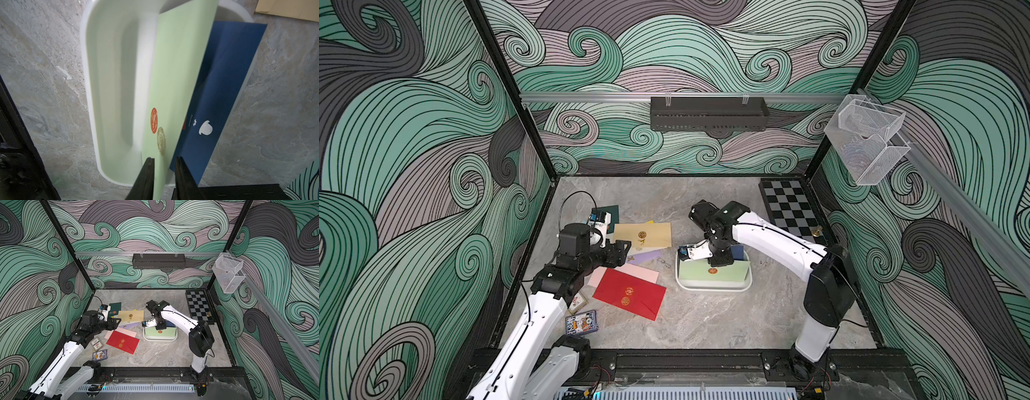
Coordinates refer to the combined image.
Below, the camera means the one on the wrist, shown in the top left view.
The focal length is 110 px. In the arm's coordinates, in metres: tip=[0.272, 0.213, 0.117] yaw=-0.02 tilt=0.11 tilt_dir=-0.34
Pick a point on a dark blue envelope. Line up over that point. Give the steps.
Dark blue envelope: pixel (224, 86)
Going straight down, the gripper lands at: (163, 162)
Offset right in the image ≈ 0.069 m
Offset up in the image ≈ 0.044 m
Image right, in the arm's axes = (cos(yaw), sin(yaw)) = (cos(-0.02), sin(-0.02)) = (1.000, -0.020)
Image up, in the arm's axes = (-sin(yaw), cos(yaw)) = (0.020, 1.000)
Move = offset right · image right + offset up · image up = 0.069 · (1.000, -0.020) + 0.044 · (0.020, 1.000) = (0.070, 0.043) m
New position = tip + move = (0.272, 0.213) + (0.070, 0.043) = (0.342, 0.256) m
Length of the move = √(0.070² + 0.043²) = 0.082 m
Lined up to begin with (within 0.02 m)? 0.082 ≥ 0.02, so no
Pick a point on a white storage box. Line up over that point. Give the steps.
White storage box: pixel (86, 69)
Going straight down, the gripper lands at: (163, 162)
Offset right in the image ≈ -0.065 m
Offset up in the image ≈ 0.064 m
Image right, in the arm's axes = (cos(yaw), sin(yaw)) = (cos(-0.02), sin(-0.02)) = (1.000, -0.020)
Image up, in the arm's axes = (-sin(yaw), cos(yaw)) = (0.020, 1.000)
Move = offset right · image right + offset up · image up = -0.065 · (1.000, -0.020) + 0.064 · (0.020, 1.000) = (-0.064, 0.065) m
New position = tip + move = (0.272, 0.213) + (-0.064, 0.065) = (0.208, 0.278) m
Length of the move = √((-0.064)² + 0.065²) = 0.091 m
Lined up to begin with (within 0.02 m)? 0.091 ≥ 0.02, so no
